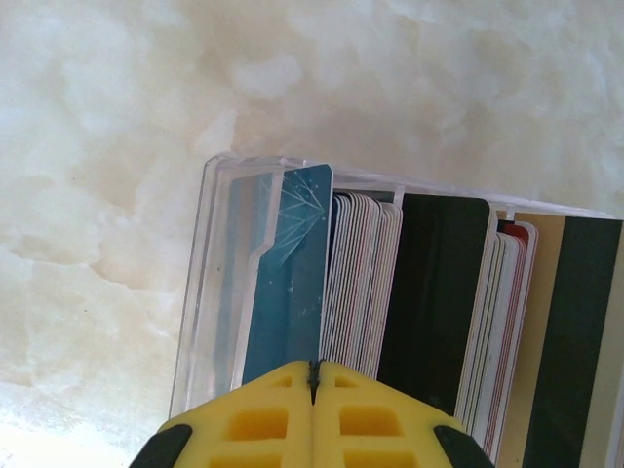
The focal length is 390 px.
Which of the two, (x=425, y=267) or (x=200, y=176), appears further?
(x=200, y=176)

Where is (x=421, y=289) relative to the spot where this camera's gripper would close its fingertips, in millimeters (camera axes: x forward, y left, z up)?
(4, -27, 22)

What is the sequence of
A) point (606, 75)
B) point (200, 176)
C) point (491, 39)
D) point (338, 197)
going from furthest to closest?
point (606, 75) > point (491, 39) > point (200, 176) > point (338, 197)

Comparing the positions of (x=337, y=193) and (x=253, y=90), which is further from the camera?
(x=253, y=90)

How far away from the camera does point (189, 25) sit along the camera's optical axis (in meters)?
0.13

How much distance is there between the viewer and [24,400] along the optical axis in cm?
12.8

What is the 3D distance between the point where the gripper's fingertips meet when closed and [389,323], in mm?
24

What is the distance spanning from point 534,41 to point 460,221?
0.13 meters

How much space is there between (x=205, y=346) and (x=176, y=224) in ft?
0.15

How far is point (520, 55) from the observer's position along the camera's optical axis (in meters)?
0.17

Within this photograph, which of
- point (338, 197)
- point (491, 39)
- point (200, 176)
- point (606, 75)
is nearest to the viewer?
point (338, 197)

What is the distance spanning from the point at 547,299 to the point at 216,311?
4.22 inches

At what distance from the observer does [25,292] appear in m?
0.12

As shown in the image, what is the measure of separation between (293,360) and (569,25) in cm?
20.0

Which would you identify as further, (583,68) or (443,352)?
(583,68)

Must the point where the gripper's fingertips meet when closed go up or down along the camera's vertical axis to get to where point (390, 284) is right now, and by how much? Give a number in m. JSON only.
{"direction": "up", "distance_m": 0.024}

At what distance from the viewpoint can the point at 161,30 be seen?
13.0 centimetres

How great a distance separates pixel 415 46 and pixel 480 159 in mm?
56

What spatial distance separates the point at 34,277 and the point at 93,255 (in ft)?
0.06

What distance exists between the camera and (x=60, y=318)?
0.13m

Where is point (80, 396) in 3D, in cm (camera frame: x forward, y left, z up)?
(13.2, 8.1, -5.5)

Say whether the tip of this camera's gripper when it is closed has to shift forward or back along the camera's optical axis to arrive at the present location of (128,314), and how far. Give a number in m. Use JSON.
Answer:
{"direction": "forward", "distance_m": 0.041}

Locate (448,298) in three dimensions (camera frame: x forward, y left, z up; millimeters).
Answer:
(95, -34, -15)

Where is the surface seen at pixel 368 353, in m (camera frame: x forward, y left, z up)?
(0.096, -0.014, -0.029)

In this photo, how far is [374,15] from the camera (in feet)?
0.50

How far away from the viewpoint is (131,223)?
0.435 feet

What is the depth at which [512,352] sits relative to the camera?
3.96 inches
